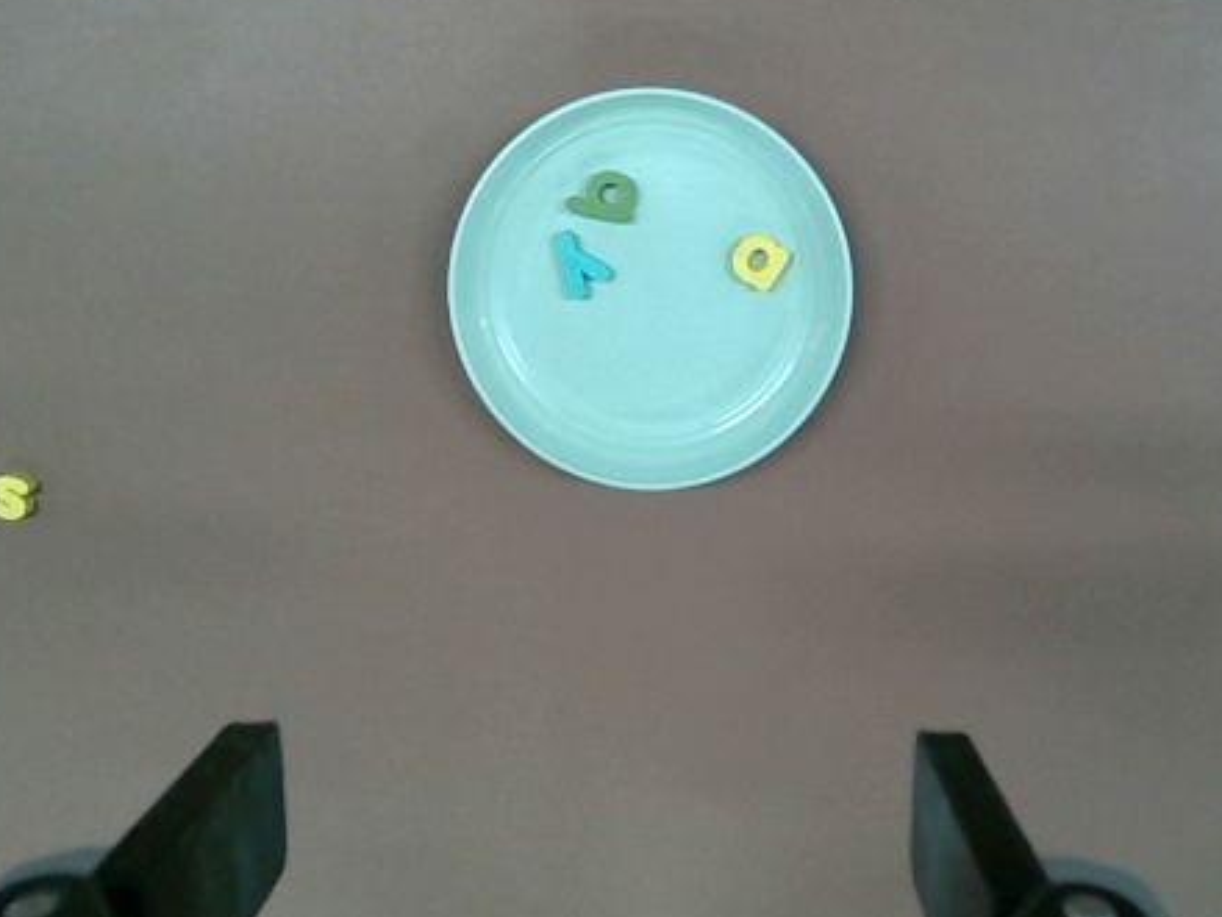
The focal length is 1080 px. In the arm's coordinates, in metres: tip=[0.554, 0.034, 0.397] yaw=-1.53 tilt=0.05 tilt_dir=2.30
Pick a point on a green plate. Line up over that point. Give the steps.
Green plate: pixel (648, 387)
Where the gripper would land: (680, 365)
Offset right in the picture ≈ -0.016 m
Offset up in the picture ≈ -0.011 m
Picture right, in the arm's axes = (cos(yaw), sin(yaw)) = (cos(-1.53), sin(-1.53)) = (0.041, -0.999)
Picture up, in the arm's axes = (-sin(yaw), cos(yaw)) = (0.999, 0.041)
Move = offset right × picture right + offset up × picture up = -0.016 × (0.041, -0.999) + (-0.011) × (0.999, 0.041) = (-0.012, 0.016) m
New position = tip + move = (0.554, 0.034) + (-0.012, 0.016) = (0.542, 0.050) m
Length of the move = √((-0.012)² + 0.016²) = 0.02000 m
Lined up already (within 0.02 m)? 0.02000 ≥ 0.02, so no
